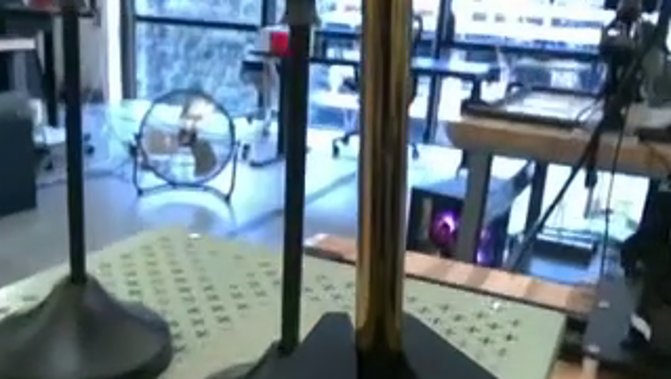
1. Give the depth of the point at column 154, row 272 relative to the camera.
Somewhere near 0.344 m.
2. Depth reading at the thin gold stem at pixel column 373, row 182?
Close to 0.091 m.
3. Please tell me the depth of the point at column 240, row 300 as seen from the camera.
Maybe 0.321 m.
4. Measure the point at column 154, row 272 to the thin gold stem at pixel column 373, row 182, straight line.
That's roughly 0.275 m.
5. The point at column 324, row 228 — depth?
3.642 m, roughly.
